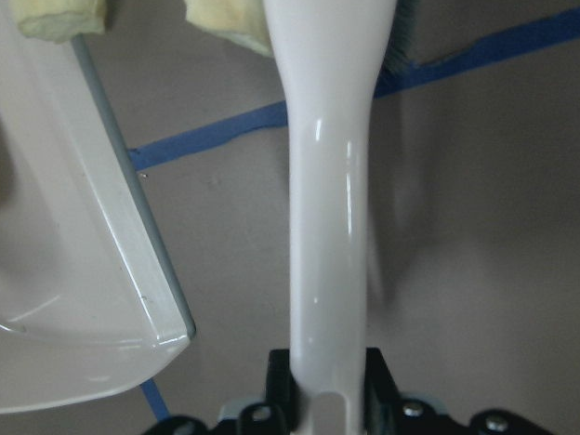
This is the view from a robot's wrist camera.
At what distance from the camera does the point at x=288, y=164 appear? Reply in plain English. From where the picture was taken, the point at x=288, y=164 is about 18 centimetres away.
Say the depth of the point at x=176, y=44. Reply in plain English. From the viewpoint of this photo, the point at x=176, y=44 is 17 centimetres away.
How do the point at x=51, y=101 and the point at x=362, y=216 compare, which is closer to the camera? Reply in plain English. In the comparison between the point at x=51, y=101 and the point at x=362, y=216, the closer to the camera is the point at x=362, y=216.
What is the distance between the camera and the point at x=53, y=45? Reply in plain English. The point at x=53, y=45 sits 18 centimetres from the camera.
